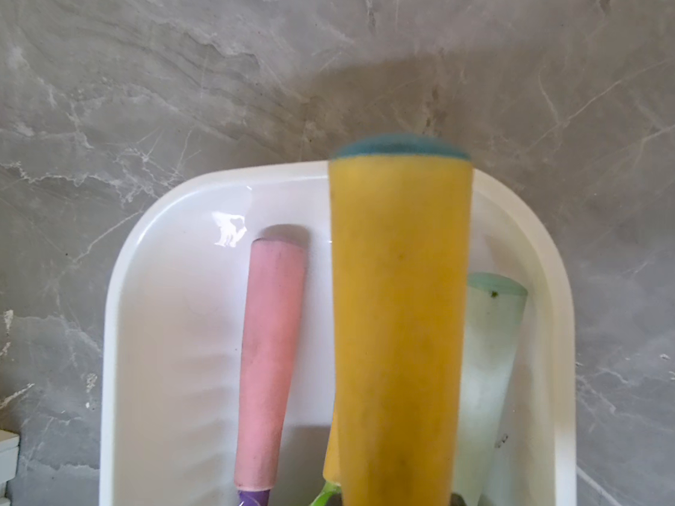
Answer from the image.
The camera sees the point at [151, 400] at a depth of 174 millimeters.
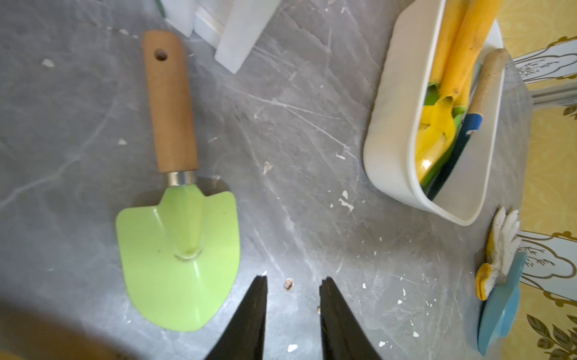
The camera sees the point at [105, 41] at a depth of 122 millimeters.
